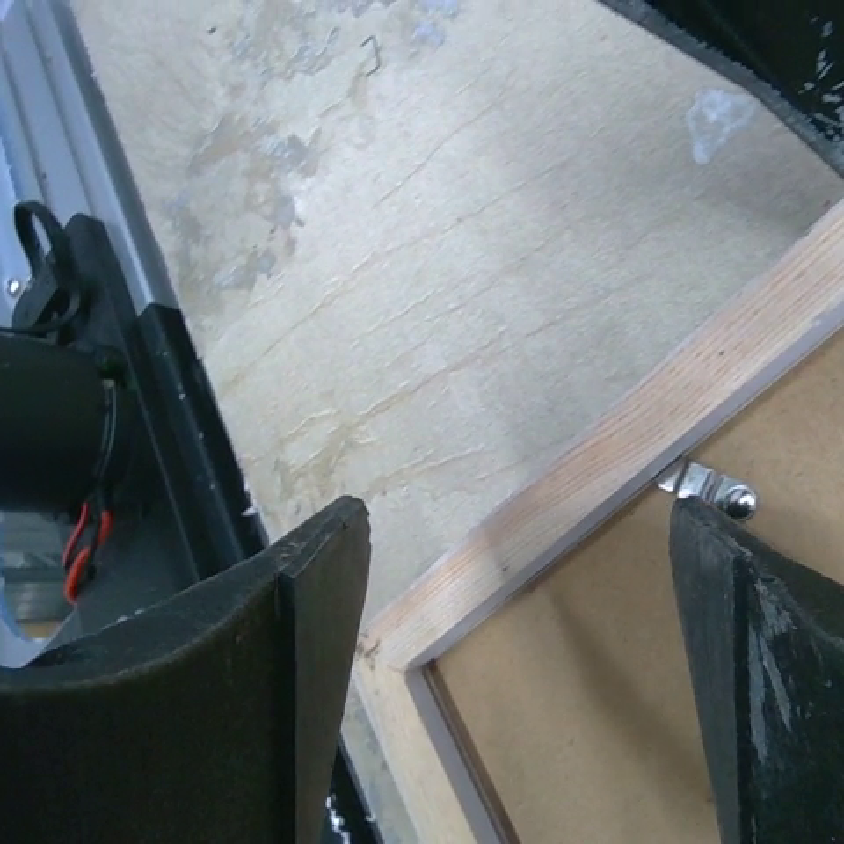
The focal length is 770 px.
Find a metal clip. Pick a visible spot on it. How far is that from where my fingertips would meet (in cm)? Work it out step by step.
Where the fingertips would meet: at (519, 513), depth ≈ 15.0 cm
Metal clip: at (709, 487), depth ≈ 15.2 cm
Ahead = object depth − fingertip depth = 15.2 − 15.0 = 0.2 cm
Right of the fingertips ≈ 3.8 cm
Down from the fingertips ≈ -0.5 cm
Straight-line distance = √(ahead² + right² + down²) = √(0.2² + 3.8² + (-0.5)²) = 3.8 cm
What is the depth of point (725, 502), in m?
0.150
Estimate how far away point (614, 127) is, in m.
0.188
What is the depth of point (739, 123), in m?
0.169
